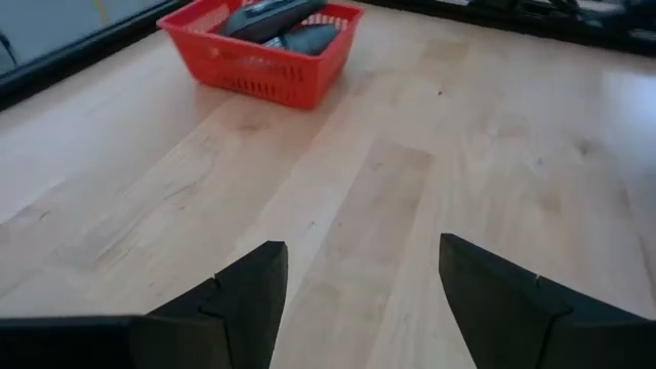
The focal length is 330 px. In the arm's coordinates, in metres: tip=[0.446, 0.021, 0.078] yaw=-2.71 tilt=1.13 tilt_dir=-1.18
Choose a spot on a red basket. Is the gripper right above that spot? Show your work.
Red basket: at (281, 76)
Going straight down, the gripper lands at: (338, 340)
Gap right in the image ~ -0.048 m
Gap up in the image ~ 0.195 m
Image right, in the arm's axes = (cos(yaw), sin(yaw)) = (cos(-2.71), sin(-2.71)) = (-0.908, -0.418)
Image up, in the arm's axes = (-sin(yaw), cos(yaw)) = (0.418, -0.908)
Move = gap right * image right + gap up * image up = -0.048 * (-0.908, -0.418) + 0.195 * (0.418, -0.908) = (0.125, -0.157) m
New position = tip + move = (0.446, 0.021) + (0.125, -0.157) = (0.571, -0.136) m
Distance to move = sqrt(0.125**2 + (-0.157)**2) = 0.201 m
Lined up (within 0.02 m)? 0.201 >= 0.02, so no
